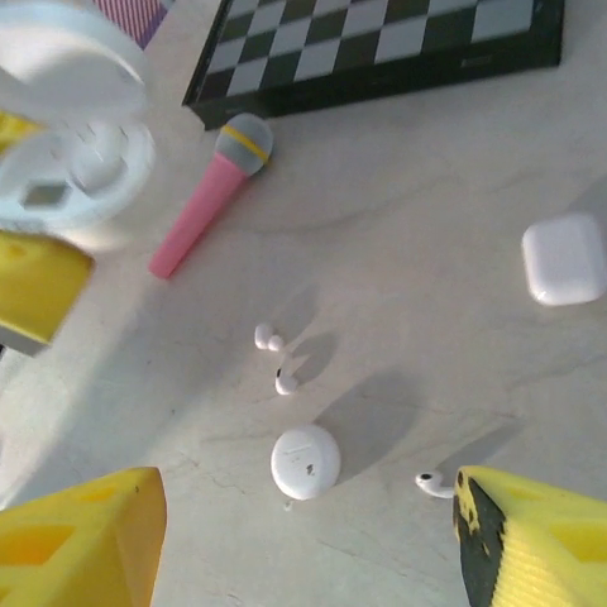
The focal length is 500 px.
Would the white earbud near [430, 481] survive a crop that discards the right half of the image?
No

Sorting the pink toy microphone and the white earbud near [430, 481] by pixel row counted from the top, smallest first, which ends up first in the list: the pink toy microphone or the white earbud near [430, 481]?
The pink toy microphone

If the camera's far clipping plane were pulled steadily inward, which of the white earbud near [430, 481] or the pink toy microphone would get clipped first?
The pink toy microphone

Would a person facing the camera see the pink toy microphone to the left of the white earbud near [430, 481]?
No

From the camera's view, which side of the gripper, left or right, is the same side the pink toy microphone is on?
Left

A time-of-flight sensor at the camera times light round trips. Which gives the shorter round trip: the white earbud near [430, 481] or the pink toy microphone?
The white earbud

